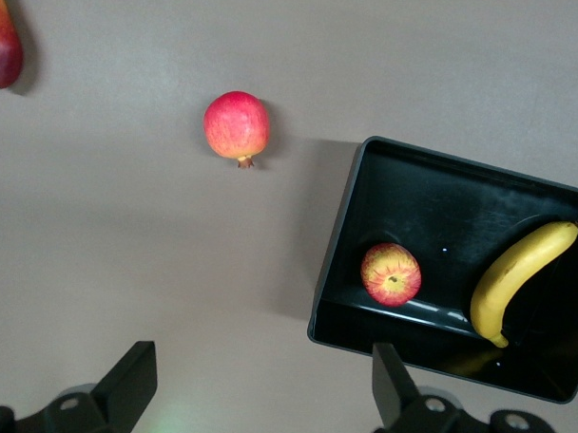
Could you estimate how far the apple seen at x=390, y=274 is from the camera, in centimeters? 43.5
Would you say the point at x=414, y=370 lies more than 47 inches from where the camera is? No.
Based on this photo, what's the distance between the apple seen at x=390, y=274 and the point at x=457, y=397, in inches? 10.6
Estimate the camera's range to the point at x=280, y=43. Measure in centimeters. 44.8
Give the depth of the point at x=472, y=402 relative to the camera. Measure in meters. 0.547
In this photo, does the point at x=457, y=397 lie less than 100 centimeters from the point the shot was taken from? Yes.
